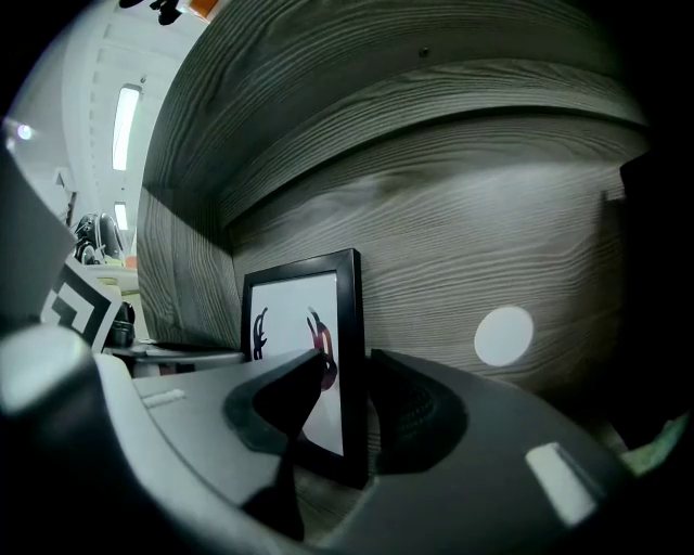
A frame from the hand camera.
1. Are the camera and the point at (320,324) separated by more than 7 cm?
yes
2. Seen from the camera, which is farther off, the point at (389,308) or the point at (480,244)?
the point at (389,308)
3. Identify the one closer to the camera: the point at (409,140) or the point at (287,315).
the point at (409,140)
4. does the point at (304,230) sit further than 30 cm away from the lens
no
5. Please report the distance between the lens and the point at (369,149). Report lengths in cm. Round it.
12 cm
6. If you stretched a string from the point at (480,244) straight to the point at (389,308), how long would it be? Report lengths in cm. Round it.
8 cm
